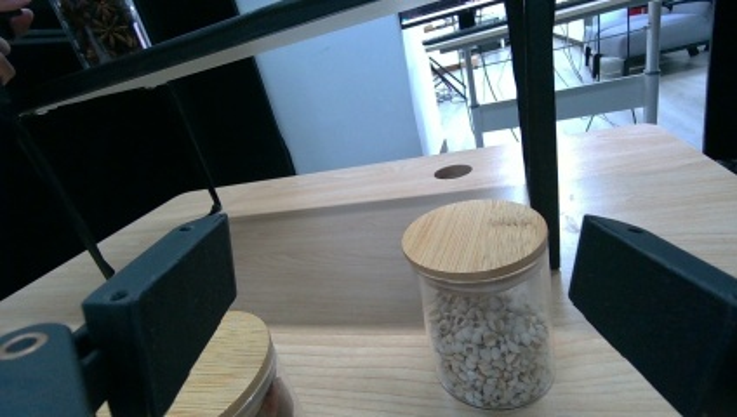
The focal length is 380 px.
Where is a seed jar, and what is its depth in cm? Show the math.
Pixel: (482, 304)
Endpoints: (423, 308), (548, 301)
Size in the image = √((548 − 423)² + (308 − 301)²) = 125 px
True size ≈ 5.7 cm
Distance = focal length × true size / size in the image = 380 × 5.7 / 125 = 17.3 cm
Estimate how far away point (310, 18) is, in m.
0.261
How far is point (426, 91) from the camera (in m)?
2.336
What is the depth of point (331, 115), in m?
2.022
